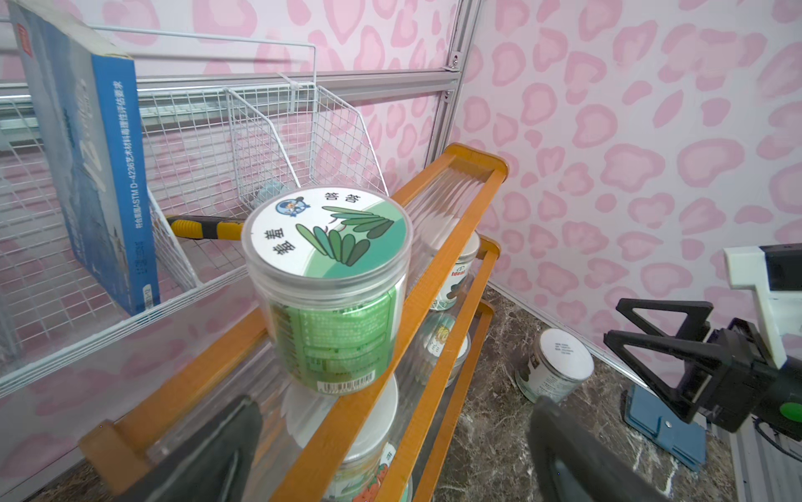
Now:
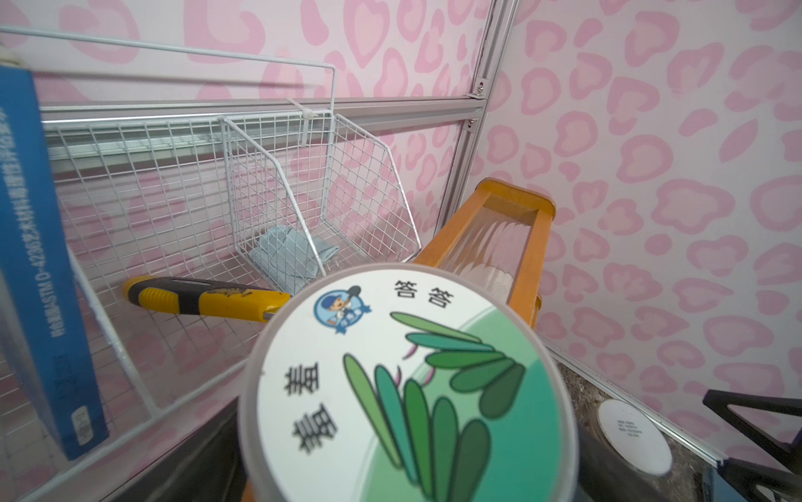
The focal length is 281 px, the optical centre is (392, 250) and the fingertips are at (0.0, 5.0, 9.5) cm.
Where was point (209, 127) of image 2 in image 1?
[217, 96]
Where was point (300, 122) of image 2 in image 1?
[289, 92]
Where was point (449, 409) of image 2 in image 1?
[351, 237]
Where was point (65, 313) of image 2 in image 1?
[143, 212]
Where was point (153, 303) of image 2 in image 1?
[183, 230]
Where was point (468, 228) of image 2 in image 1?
[431, 183]
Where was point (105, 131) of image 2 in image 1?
[143, 99]
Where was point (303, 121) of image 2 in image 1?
[291, 92]
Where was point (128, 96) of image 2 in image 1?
[153, 71]
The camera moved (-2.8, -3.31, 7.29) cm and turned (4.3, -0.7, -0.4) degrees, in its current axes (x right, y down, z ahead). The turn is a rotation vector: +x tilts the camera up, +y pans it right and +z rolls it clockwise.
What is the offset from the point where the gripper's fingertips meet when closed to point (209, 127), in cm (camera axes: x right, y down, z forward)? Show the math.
Same point in image 1: (217, 96)
Lens distortion: small
With the camera's turn undone = (217, 96) rotated by (-4.3, 0.7, 0.4) degrees = (229, 122)
Disparity in x = 229 − 209 = 20 px
Pixels from centre = 229 − 392 = -163 px
Depth = (focal length × move right − pixels from centre × move ahead) / disparity = (281 × (-2.8) − (-163) × 7.29) / 20 = (-786.8 − (-1188.27)) / 20 = 401.47 / 20 = 20.1 cm
Right of the camera ≈ -13.0 cm
Down from the camera ≈ -8.2 cm
Offset = (right, down, depth) − fingertips = (-13.0, -8.2, 20.1) − (0.0, 5.0, 9.5) = (-13.0, -13.2, 10.6) cm
Between the fingers? no
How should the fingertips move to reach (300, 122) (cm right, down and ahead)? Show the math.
Same point in image 1: (289, 92)
Lens distortion: small
With the camera's turn undone = (289, 92) rotated by (-4.3, 0.7, 0.4) degrees = (298, 119)
Disparity in y = 119 − 122 = -3 px, too small to triangulate
Depth by eye ≈ 25.9 cm
Right of the camera ≈ -8.4 cm
Down from the camera ≈ -11.0 cm
Offset = (right, down, depth) − fingertips = (-8.4, -11.0, 25.9) − (0.0, 5.0, 9.5) = (-8.4, -16.0, 16.4) cm
Between the fingers? no
